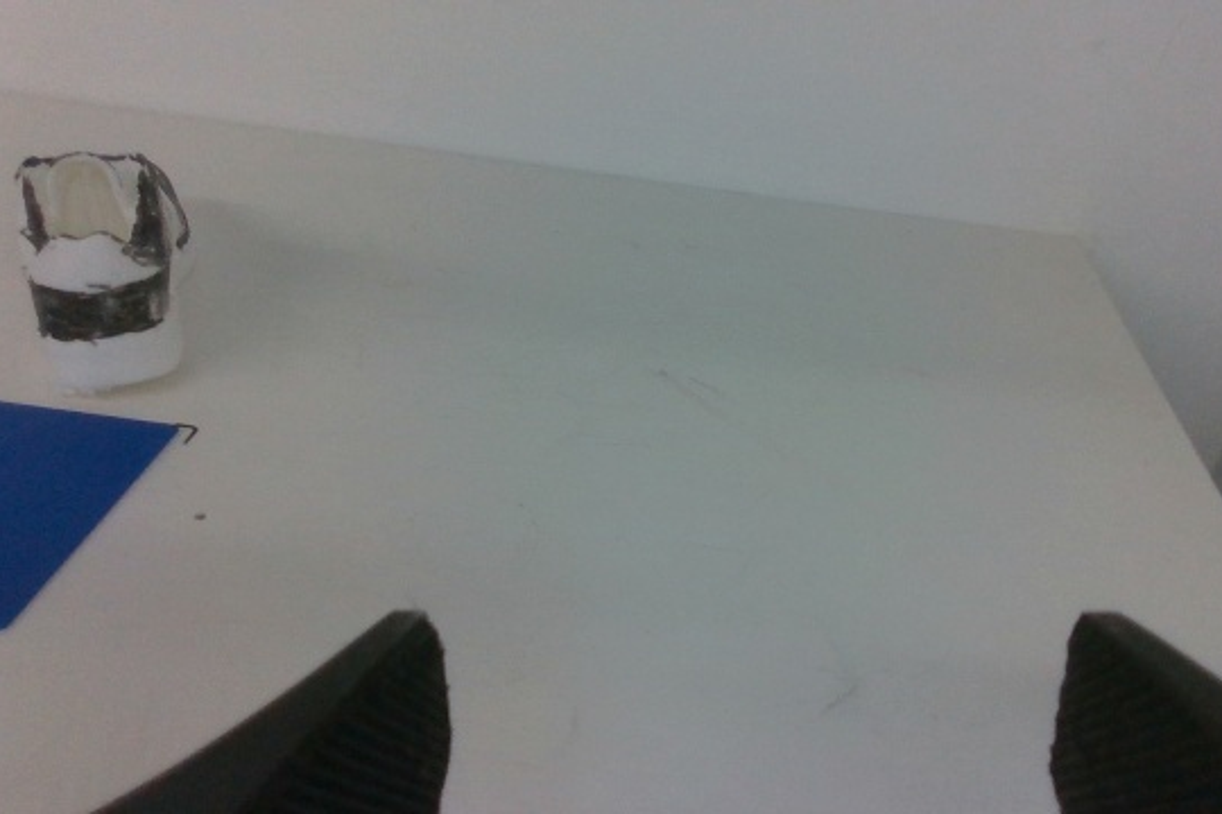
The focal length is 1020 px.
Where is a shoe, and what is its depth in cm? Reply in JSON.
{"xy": [100, 245], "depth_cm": 36.3}
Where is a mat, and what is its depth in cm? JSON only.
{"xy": [48, 498], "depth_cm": 33.4}
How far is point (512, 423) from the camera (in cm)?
40.1
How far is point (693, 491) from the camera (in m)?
0.380
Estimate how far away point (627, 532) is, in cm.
35.6
